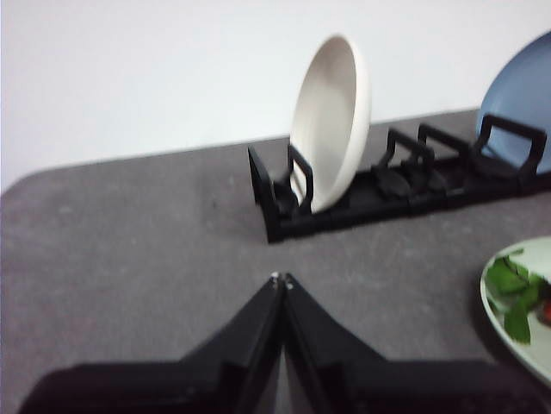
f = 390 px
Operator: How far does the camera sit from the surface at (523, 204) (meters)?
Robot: 0.456
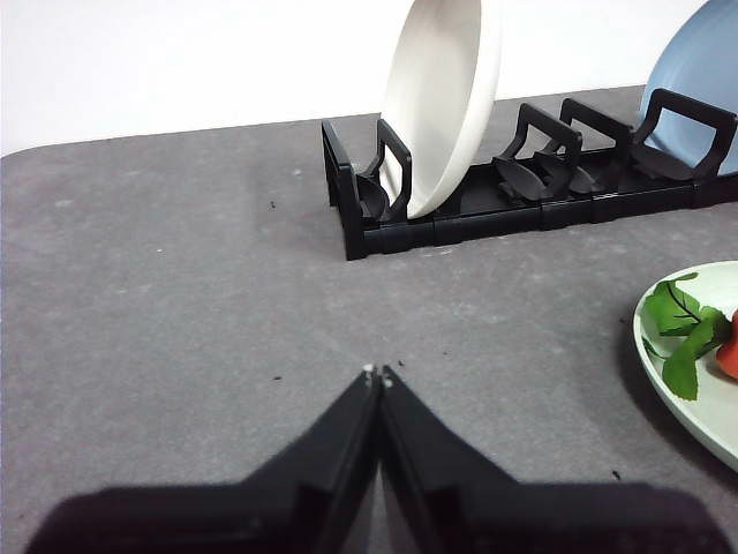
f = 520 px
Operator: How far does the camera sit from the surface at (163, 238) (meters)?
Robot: 0.455
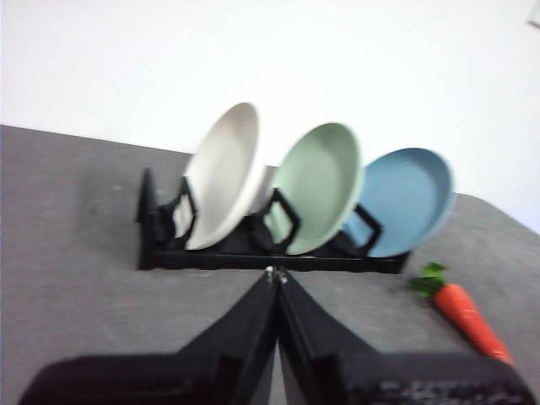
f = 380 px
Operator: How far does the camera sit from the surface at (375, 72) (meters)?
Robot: 0.866
